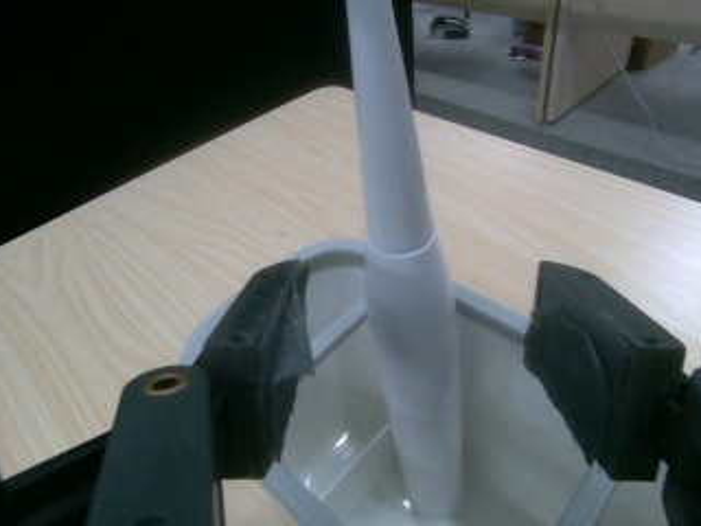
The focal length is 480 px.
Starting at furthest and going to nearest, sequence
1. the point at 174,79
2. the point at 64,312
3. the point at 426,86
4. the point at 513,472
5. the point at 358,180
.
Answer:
the point at 426,86, the point at 174,79, the point at 358,180, the point at 64,312, the point at 513,472

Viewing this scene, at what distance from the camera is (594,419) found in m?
0.076

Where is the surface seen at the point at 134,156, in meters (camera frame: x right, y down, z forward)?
(-0.286, -0.142, 0.649)

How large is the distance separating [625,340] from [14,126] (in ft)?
2.103

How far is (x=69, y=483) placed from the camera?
6.6 centimetres

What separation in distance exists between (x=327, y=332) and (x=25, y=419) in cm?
23.0

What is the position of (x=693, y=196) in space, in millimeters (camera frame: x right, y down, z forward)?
(1074, -209, 1423)

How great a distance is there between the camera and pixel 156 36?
0.624 metres

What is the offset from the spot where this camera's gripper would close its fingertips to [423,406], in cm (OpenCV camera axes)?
(0.7, 3.6, 2.7)

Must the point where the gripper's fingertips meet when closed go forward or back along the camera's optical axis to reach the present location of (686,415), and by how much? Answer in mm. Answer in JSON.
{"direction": "back", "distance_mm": 47}

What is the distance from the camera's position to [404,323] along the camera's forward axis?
118 millimetres

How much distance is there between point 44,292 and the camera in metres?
0.359

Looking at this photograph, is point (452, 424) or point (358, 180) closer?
point (452, 424)

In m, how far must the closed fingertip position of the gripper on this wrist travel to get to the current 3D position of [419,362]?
0.025

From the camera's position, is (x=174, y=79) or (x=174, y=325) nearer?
(x=174, y=325)

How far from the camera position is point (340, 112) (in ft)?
1.671

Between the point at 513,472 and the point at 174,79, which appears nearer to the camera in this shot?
the point at 513,472

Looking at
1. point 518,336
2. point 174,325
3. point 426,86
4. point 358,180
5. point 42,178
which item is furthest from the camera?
point 426,86

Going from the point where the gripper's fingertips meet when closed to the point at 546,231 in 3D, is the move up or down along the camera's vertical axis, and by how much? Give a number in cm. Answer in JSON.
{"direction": "up", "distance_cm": 2.9}

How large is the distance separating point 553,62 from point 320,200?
163.7 centimetres

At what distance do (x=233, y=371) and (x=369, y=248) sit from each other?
51 mm

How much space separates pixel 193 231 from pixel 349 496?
0.255 metres

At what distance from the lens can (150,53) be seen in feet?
2.048

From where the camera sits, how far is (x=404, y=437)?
0.154 metres

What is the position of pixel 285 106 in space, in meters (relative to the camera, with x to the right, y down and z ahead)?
(-0.072, -0.176, 0.540)

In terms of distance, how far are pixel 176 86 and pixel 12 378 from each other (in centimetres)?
47.6

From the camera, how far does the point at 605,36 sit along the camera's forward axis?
5.858 ft
